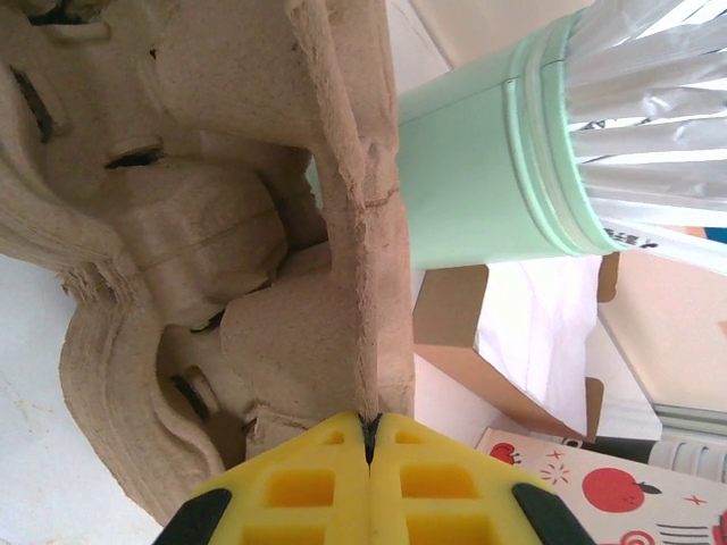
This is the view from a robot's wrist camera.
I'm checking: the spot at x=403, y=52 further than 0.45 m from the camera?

No.

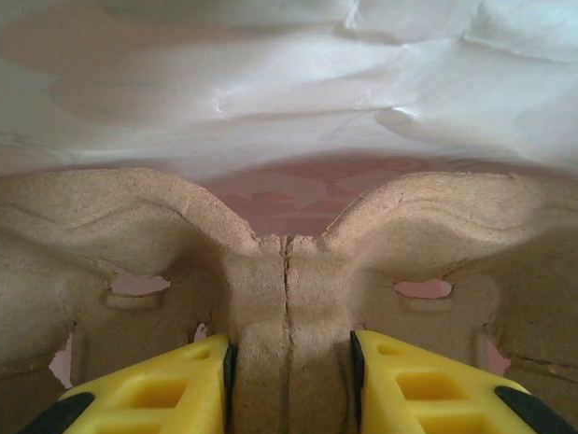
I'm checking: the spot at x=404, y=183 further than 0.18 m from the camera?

No.

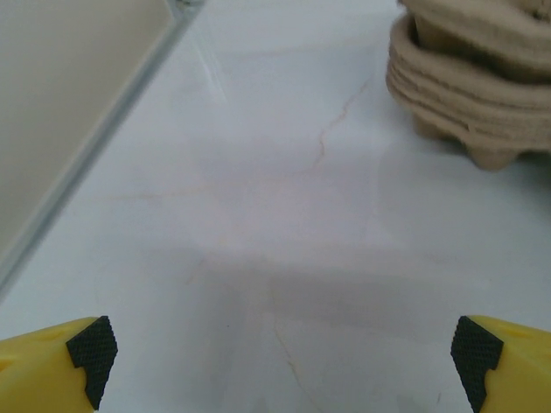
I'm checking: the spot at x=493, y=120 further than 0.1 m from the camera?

Yes.

